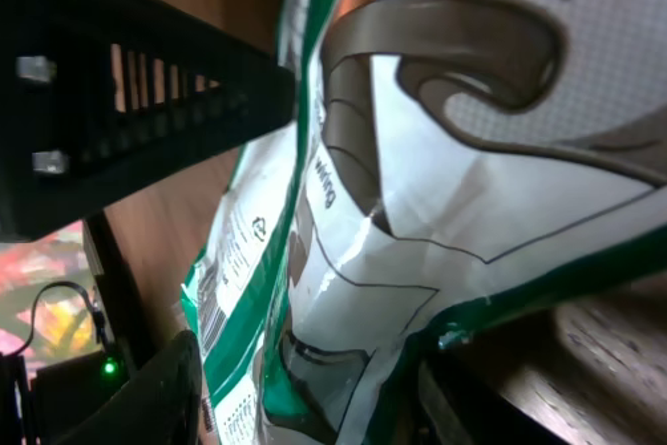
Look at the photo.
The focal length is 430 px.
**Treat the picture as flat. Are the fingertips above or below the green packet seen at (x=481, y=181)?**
below

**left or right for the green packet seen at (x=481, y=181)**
right

